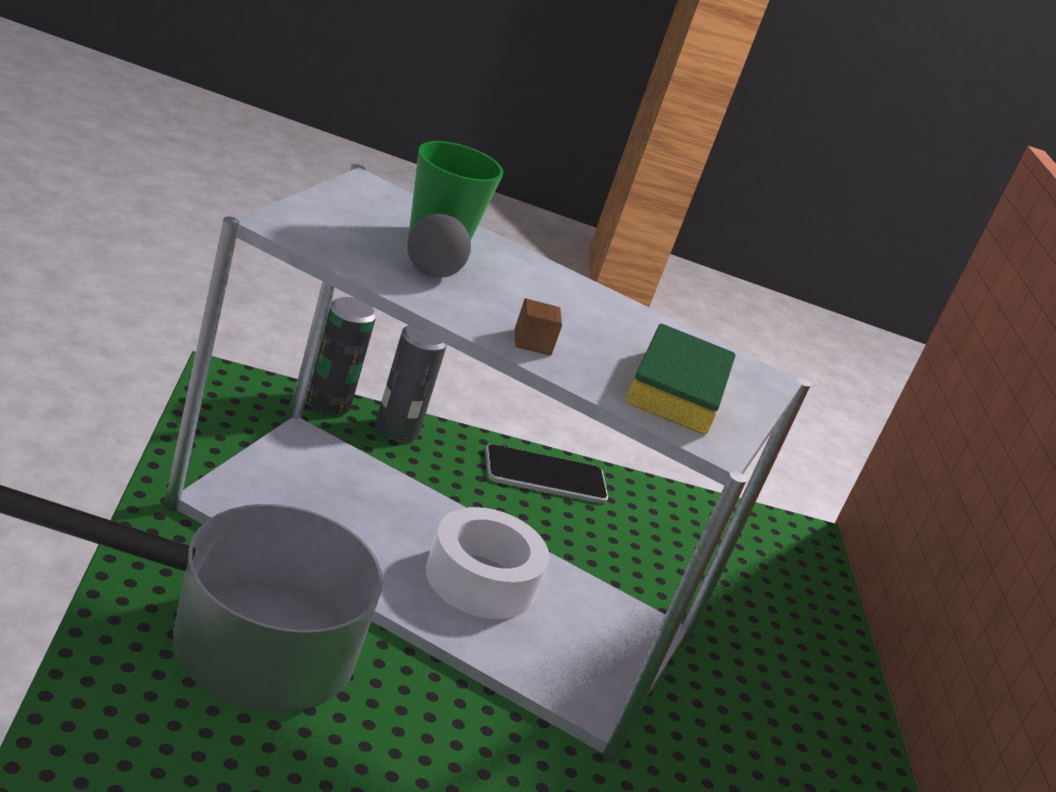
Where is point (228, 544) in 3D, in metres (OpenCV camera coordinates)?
(-0.274, 0.136, 1.258)

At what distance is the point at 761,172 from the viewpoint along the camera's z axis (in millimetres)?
4181

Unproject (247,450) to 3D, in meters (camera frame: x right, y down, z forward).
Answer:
(-0.298, 0.058, 1.463)

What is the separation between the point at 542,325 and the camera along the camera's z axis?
115.9 cm

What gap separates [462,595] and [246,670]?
25.6cm

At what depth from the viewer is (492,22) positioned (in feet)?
13.471

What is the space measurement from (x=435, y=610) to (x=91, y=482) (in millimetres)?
1422

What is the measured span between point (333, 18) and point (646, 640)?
3198mm

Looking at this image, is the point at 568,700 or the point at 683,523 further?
the point at 683,523

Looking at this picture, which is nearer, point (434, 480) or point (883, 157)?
point (434, 480)

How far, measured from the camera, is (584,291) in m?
1.306

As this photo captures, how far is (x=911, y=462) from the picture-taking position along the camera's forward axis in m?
1.563

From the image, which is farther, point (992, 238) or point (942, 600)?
point (992, 238)

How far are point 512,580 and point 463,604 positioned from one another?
2.17 inches

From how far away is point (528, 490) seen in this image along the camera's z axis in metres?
1.583

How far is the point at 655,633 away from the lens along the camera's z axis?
1.406m

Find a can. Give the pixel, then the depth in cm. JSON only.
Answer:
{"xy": [341, 355], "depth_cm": 154.5}

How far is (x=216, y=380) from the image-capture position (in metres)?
1.583

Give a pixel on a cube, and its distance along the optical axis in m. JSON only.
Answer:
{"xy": [538, 326], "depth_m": 1.159}
